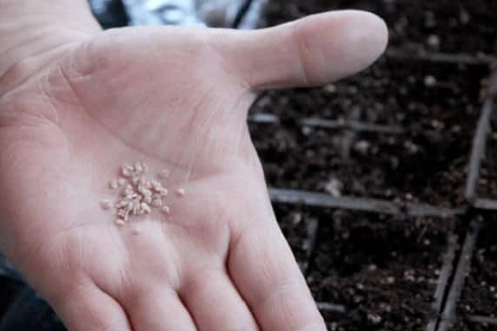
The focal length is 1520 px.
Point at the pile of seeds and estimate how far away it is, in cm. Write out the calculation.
Pixel: (137, 193)
Opposite edges: (103, 208), (168, 175)
Span in the image = √((168 - 103)² + (208 - 175)²) = 73 px
Physical span ≈ 2.7 cm
Depth = focal length × physical span / span in the image = 1520 × 2.7 / 73 = 56.2 cm
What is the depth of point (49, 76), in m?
0.59
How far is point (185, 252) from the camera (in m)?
0.55
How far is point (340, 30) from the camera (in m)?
0.53
